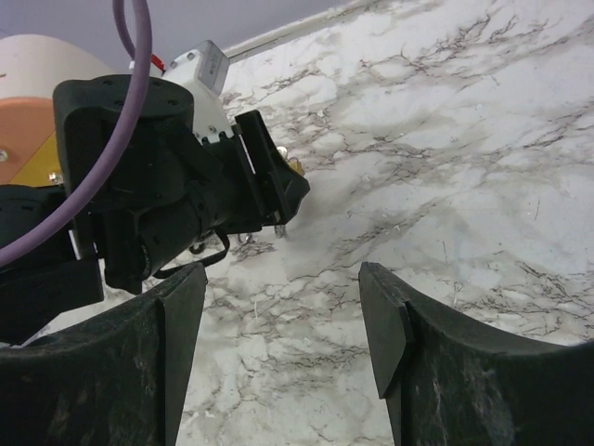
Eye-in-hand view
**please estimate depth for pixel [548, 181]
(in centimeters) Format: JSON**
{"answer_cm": 31.1}

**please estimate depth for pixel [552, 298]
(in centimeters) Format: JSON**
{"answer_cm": 28.5}

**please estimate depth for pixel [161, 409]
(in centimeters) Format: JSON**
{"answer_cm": 9.8}

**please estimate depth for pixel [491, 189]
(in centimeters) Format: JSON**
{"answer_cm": 33.5}

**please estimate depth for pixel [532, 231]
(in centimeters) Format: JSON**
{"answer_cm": 30.7}

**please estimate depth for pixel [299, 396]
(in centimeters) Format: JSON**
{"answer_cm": 37.5}

